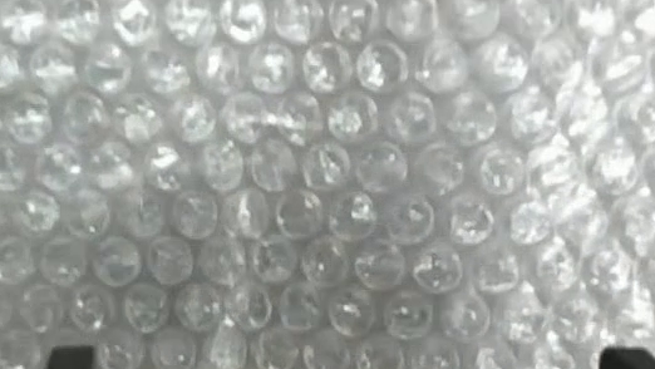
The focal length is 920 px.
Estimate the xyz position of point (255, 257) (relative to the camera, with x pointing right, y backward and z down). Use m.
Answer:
(-0.017, -0.210, 0.017)

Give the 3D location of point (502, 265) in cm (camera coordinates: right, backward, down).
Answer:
(3.7, -20.9, 1.8)

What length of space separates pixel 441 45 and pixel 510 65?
1.5 centimetres

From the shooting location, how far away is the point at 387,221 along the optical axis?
209 millimetres

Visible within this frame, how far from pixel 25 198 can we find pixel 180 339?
0.049 m

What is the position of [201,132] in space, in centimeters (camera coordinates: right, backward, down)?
(-2.8, -20.7, -1.2)

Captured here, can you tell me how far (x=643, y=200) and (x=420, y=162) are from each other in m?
0.047

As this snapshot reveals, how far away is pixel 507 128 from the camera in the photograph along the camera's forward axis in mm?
208

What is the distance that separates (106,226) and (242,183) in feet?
0.108

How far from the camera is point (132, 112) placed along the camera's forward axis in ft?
0.678

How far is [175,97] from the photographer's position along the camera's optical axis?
207 mm

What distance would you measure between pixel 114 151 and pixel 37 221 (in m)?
0.025

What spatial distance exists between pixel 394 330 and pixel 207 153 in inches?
2.28

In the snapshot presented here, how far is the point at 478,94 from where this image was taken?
207 millimetres

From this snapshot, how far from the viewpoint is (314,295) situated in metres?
0.210

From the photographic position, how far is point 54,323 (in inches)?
8.23

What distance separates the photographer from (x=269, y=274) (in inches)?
8.29

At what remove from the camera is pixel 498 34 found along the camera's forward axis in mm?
207
